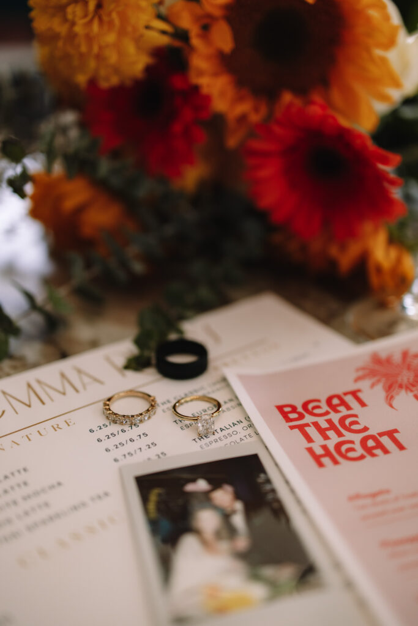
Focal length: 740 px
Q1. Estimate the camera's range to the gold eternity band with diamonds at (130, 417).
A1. About 30.7 centimetres

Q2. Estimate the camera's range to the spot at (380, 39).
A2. About 32.6 centimetres

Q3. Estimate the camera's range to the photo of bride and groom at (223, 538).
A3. About 26.0 centimetres

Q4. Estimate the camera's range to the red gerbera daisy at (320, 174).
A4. About 36.9 centimetres

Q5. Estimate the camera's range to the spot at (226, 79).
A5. About 35.4 centimetres

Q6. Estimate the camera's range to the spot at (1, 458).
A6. About 29.2 centimetres

